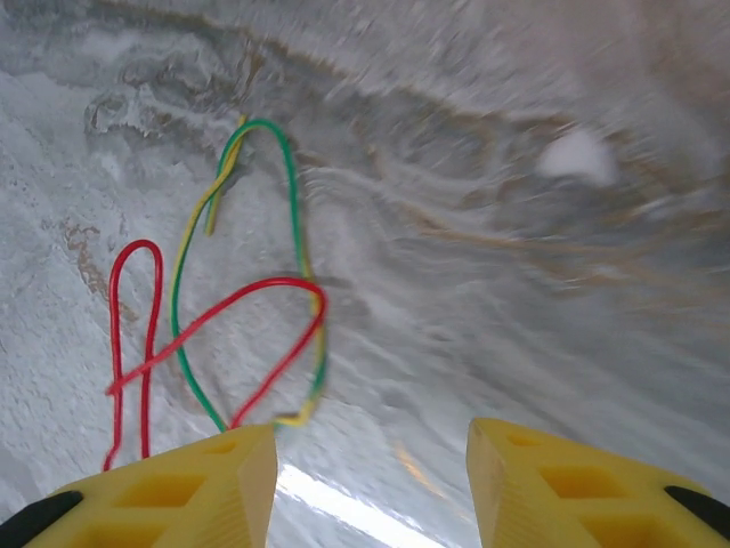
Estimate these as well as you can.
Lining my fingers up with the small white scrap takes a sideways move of 6.7 cm right.
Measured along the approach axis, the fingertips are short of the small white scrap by 7.2 cm.
